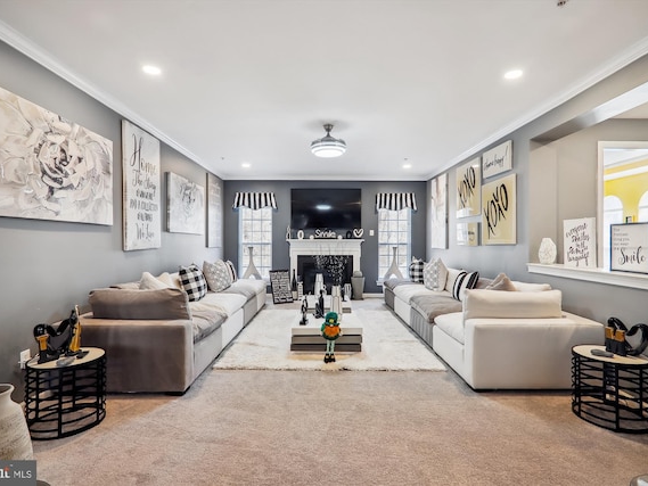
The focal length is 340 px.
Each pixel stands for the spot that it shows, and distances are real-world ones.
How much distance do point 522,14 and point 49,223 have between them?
3.74 m

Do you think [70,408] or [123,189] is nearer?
[70,408]

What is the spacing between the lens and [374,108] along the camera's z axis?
364cm

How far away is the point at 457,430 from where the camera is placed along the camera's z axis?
2231mm

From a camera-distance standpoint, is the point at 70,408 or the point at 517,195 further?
the point at 517,195

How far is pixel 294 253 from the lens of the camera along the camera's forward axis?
7.45 meters

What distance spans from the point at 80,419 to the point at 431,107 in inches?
160

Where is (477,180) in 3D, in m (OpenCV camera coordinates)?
(2.29, -0.93, 5.04)

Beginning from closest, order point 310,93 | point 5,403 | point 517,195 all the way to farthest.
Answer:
point 5,403 → point 310,93 → point 517,195

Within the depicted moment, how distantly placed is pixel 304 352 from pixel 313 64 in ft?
9.40

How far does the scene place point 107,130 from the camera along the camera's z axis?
3459mm

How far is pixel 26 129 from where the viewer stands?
2462 millimetres

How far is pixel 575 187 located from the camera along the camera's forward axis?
388 cm

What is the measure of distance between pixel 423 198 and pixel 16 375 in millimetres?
7237

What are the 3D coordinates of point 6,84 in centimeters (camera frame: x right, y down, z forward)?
(-222, -111, 235)

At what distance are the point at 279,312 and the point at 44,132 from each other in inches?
162

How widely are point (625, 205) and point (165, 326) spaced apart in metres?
8.73

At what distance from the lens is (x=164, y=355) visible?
8.90 feet

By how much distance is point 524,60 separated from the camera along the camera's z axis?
2660mm

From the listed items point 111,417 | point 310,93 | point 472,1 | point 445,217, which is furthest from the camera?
point 445,217

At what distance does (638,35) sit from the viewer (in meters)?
2.34

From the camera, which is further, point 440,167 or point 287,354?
point 440,167

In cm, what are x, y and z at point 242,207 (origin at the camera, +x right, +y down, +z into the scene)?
(-187, -80, 769)
